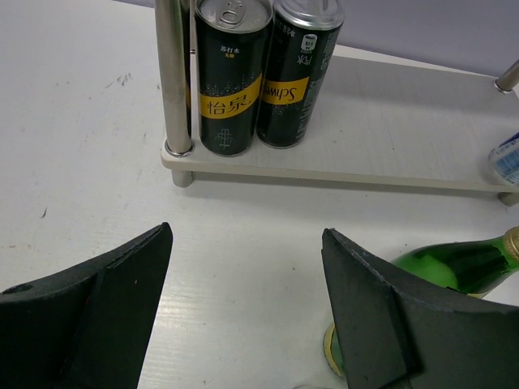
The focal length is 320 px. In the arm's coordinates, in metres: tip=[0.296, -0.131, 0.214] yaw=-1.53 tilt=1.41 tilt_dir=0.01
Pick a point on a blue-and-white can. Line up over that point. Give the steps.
Blue-and-white can: pixel (503, 158)
Going straight down, the gripper lands at: (213, 312)
Error right in the picture: about 0.314 m
Error up in the picture: about 0.166 m
Picture right, in the arm's axes = (cos(yaw), sin(yaw)) = (cos(-1.53), sin(-1.53)) = (0.041, -0.999)
Picture up, in the arm's axes = (-sin(yaw), cos(yaw)) = (0.999, 0.041)
Move = error right * picture right + error up * picture up = 0.314 * (0.041, -0.999) + 0.166 * (0.999, 0.041) = (0.179, -0.307) m
Target = tip + move = (0.296, -0.131) + (0.179, -0.307) = (0.475, -0.438) m
Distance to move = sqrt(0.179^2 + (-0.307)^2) = 0.355 m
Lined up to begin with (within 0.02 m)? 0.355 >= 0.02, so no
